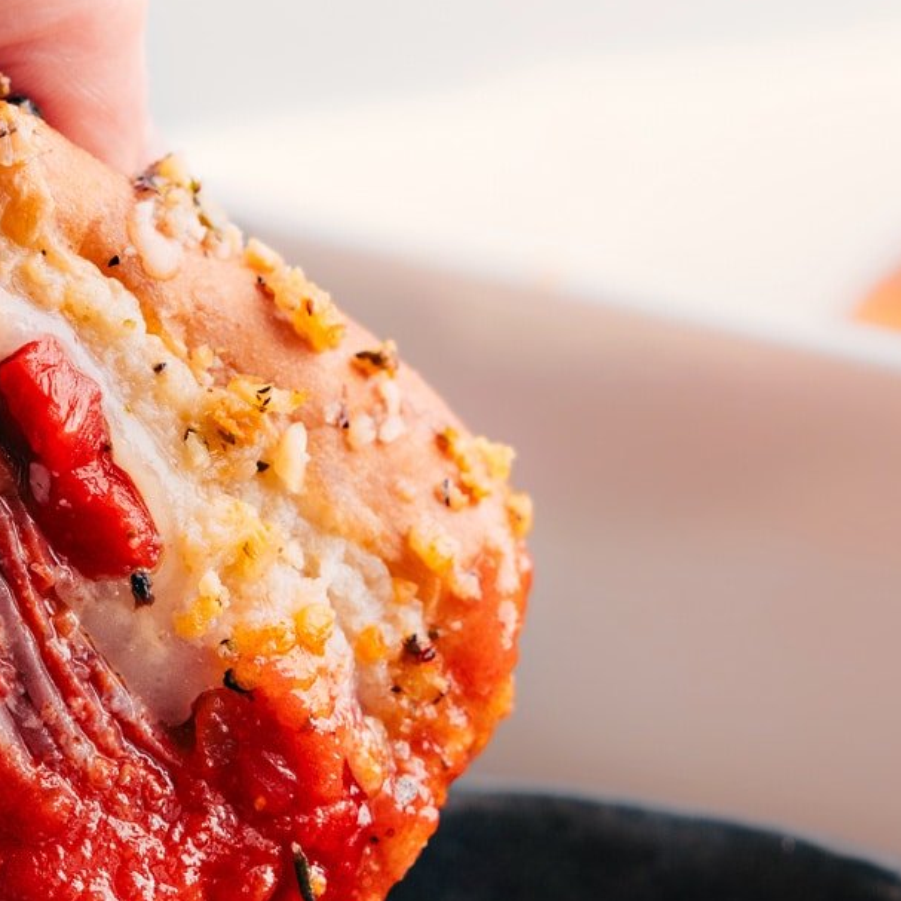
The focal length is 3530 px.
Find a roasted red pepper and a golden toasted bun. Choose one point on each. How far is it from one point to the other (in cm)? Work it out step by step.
Roasted red pepper: pixel (71, 462), depth ~ 23.3 cm
Golden toasted bun: pixel (313, 355), depth ~ 24.5 cm
Offset across the image ~ 1.8 cm
Depth offset = 24.5 - 23.3 = 1.2 cm
Distance = sqrt(offset across the image**2 + depth offset**2) = sqrt(1.8**2 + 1.2**2) = 2.2 cm
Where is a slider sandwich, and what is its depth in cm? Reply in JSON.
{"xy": [31, 548], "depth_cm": 23.4}
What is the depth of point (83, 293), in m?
0.236
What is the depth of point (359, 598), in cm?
24.5
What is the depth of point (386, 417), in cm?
24.7
